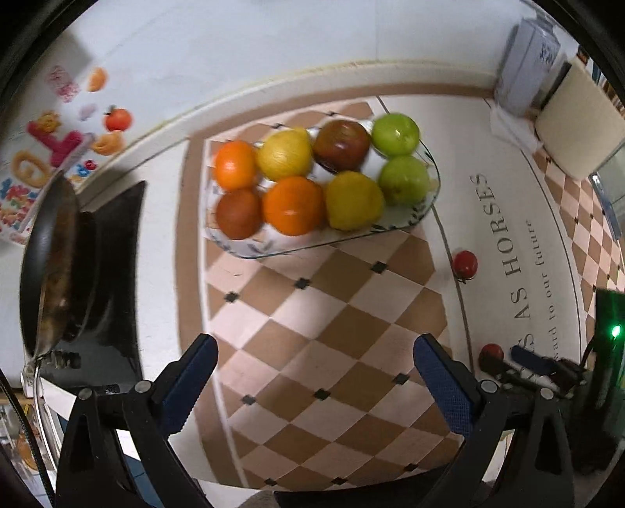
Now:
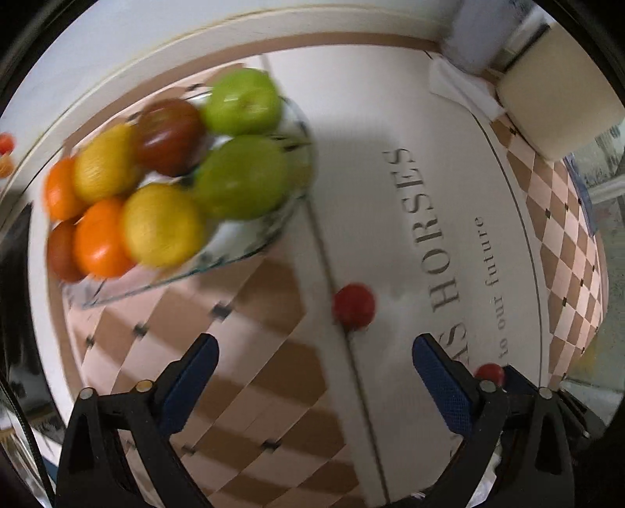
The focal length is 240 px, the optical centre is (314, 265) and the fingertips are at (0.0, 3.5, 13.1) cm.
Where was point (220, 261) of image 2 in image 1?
[392, 228]
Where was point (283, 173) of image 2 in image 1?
[427, 180]
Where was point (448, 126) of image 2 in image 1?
[505, 159]
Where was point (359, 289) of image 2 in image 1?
[469, 253]
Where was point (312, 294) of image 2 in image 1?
[438, 259]
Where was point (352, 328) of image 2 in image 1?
[462, 282]
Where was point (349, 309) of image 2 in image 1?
[464, 263]
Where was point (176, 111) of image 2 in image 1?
[359, 131]
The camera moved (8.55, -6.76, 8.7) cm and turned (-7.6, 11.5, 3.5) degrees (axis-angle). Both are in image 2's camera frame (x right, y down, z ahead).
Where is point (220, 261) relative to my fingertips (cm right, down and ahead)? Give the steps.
In image 1: (392, 228)
Lens distortion: too large to triangulate
Depth: about 14.3 cm
Right of the camera: about -5.9 cm
Down from the camera: about -0.3 cm
From the fingertips = (right, down, depth) - fingertips = (-5.9, -0.3, 14.3) - (0.0, 3.5, 13.1) = (-5.9, -3.8, 1.2) cm
Between the fingers? no
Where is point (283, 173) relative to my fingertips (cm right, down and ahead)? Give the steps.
In image 1: (427, 180)
Lens distortion: too large to triangulate
Depth: about 13.4 cm
Right of the camera: about -1.8 cm
Down from the camera: about -5.4 cm
From the fingertips = (right, down, depth) - fingertips = (-1.8, -5.4, 13.4) - (0.0, 3.5, 13.1) = (-1.8, -8.9, 0.3) cm
Between the fingers? no
